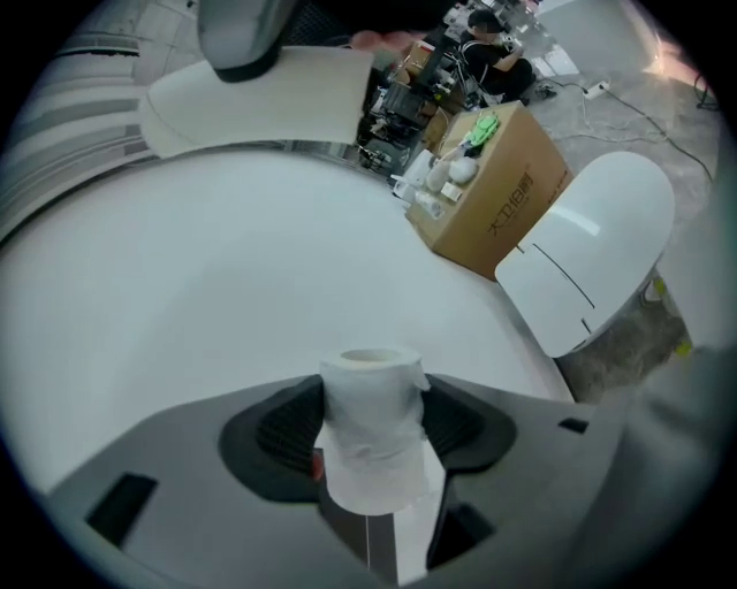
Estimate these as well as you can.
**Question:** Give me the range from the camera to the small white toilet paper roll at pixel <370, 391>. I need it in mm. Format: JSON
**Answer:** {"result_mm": 71}

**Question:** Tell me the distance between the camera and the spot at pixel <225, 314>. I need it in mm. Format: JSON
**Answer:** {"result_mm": 136}

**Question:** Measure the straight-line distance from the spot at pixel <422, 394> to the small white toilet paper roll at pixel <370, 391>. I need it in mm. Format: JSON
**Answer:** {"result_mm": 28}

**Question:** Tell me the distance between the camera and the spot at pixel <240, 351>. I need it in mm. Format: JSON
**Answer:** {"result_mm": 122}

